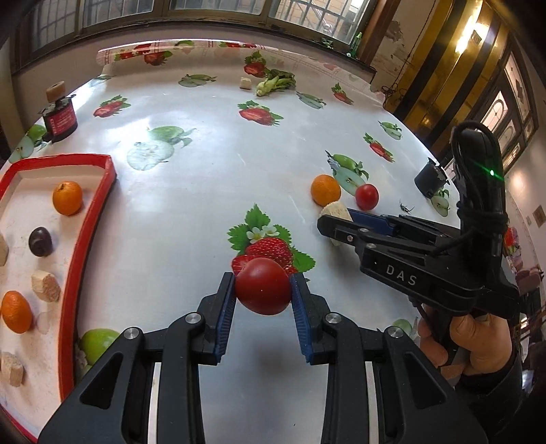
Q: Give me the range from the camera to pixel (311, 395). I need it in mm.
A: Approx. 121 mm.
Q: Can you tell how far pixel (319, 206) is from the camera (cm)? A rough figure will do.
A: Approx. 23 cm.
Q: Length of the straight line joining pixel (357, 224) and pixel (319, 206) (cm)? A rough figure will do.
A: Approx. 7 cm.
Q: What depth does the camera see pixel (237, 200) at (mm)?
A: Approx. 206 mm.
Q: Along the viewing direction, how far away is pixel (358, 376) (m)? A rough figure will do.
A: Approx. 0.05 m.
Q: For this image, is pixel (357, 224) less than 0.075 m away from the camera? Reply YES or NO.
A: NO.
